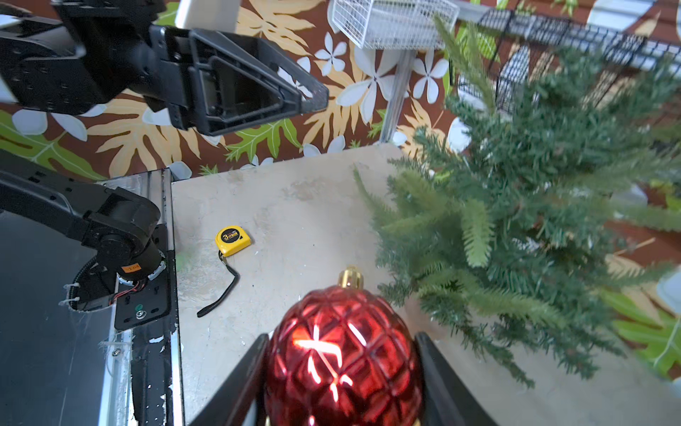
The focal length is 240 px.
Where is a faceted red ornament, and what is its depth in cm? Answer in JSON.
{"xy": [344, 364], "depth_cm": 6.8}
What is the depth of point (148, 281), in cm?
41.5
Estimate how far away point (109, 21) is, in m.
0.206
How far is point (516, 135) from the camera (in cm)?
20.9
